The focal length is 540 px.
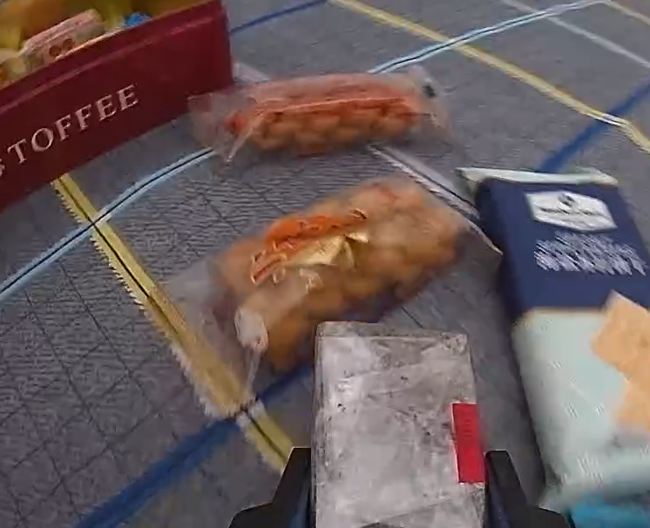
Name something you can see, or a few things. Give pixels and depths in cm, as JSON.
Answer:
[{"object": "navy cracker pack", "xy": [605, 328], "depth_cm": 13.5}, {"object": "toffee tin", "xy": [64, 118], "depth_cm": 20.4}, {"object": "silvery grey wrapped block", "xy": [396, 432], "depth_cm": 10.6}]

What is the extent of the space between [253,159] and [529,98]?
142 millimetres

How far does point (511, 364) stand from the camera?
0.146 meters

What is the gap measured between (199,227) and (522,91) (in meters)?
0.176

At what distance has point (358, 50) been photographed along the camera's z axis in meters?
0.285

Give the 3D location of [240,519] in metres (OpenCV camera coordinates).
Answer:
(-0.017, 0.046, 0.089)

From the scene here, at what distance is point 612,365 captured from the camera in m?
0.126

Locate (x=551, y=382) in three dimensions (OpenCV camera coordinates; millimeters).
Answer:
(57, 29, 125)

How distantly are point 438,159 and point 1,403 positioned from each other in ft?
0.606

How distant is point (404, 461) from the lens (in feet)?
0.331

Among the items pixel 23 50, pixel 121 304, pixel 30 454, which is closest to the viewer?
pixel 30 454

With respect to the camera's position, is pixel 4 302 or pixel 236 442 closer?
pixel 236 442

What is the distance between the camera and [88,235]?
191mm

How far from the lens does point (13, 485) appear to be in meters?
0.126

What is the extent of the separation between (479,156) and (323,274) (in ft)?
0.349

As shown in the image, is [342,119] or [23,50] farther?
[23,50]

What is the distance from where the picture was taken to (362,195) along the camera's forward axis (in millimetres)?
171

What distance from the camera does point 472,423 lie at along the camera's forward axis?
10.5 centimetres
